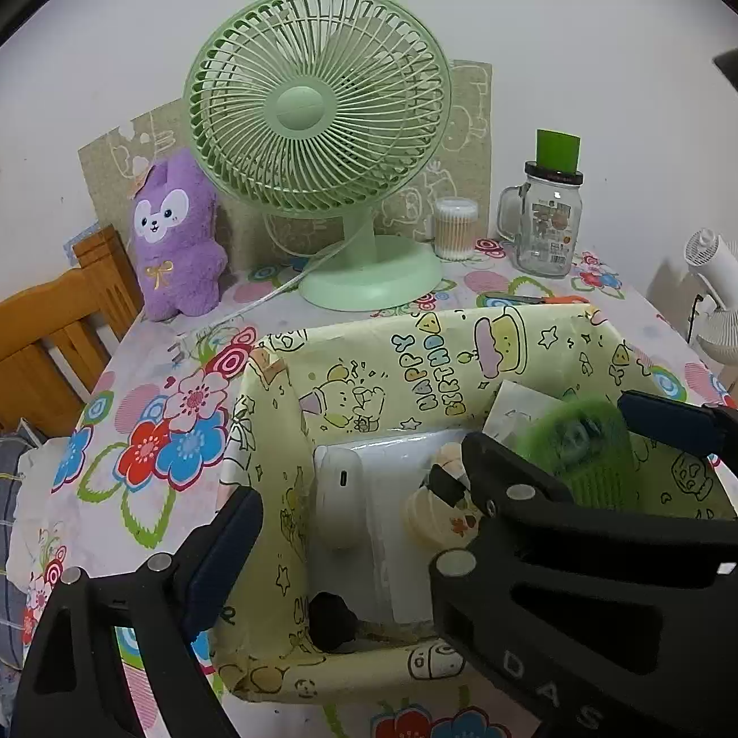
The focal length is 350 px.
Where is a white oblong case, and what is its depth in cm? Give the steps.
Position in the image: (339, 500)
Edges: (315, 497), (365, 497)
Span in the image = 365 − 315 = 50 px
Actual span ≈ 2.4 cm
Distance = focal length × actual span ÷ span in the image = 350 × 2.4 ÷ 50 = 16.8 cm
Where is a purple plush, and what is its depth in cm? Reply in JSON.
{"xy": [177, 239], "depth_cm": 32.6}
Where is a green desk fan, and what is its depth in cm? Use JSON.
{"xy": [319, 130], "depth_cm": 19.1}
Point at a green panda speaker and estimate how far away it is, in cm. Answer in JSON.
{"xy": [586, 448], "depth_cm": 13.1}
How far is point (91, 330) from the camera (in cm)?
44.9
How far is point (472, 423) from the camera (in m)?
0.221
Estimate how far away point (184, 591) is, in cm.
6.2
